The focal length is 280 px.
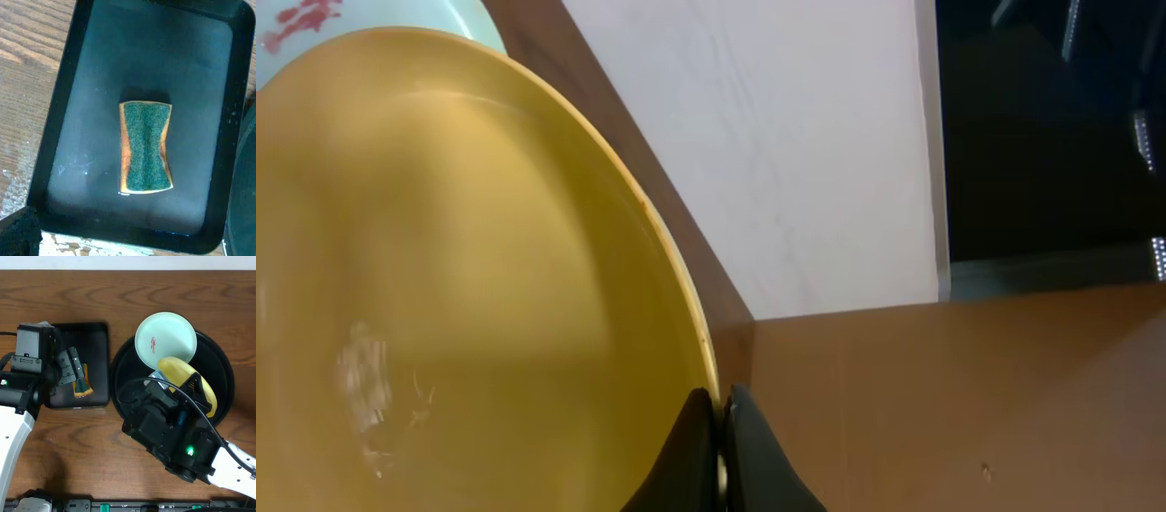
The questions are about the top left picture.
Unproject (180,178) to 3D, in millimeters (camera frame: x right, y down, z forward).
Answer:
(58, 56, 302)

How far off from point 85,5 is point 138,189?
0.674ft

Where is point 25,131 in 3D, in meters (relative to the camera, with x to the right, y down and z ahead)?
(-0.105, 0.004, 0.299)

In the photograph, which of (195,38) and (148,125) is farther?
(195,38)

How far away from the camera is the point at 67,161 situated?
0.973 feet

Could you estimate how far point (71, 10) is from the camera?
12.41 inches

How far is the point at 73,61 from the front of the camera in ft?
0.979

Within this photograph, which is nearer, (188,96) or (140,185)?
(140,185)

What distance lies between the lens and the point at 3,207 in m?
0.289

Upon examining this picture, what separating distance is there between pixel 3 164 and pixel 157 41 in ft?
0.694

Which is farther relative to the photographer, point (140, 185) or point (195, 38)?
point (195, 38)

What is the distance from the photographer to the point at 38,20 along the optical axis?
0.312m

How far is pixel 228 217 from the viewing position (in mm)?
298

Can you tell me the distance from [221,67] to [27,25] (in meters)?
0.224

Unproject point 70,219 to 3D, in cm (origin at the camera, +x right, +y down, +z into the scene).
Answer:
(-5.8, 9.4, 29.0)

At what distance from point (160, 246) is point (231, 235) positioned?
85 mm

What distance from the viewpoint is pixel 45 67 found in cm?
30.7

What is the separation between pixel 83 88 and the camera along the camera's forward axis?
30.6 cm

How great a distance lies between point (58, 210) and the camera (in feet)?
0.956

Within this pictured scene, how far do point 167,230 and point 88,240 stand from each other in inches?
3.28

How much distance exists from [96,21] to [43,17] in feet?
0.188
